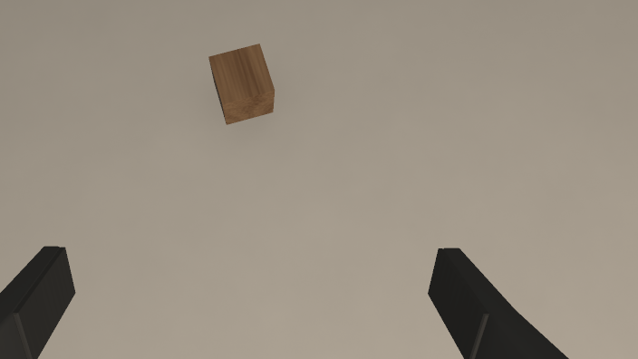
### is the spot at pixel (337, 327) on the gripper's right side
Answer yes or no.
Yes

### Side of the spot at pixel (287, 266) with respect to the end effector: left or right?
Right

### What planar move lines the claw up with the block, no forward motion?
Left 0.7 centimetres, up 1.1 centimetres

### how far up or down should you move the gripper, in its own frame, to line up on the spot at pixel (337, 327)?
Down 13.0 centimetres

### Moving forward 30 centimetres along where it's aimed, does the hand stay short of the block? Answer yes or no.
No

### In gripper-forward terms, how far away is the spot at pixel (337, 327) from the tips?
11.4 centimetres

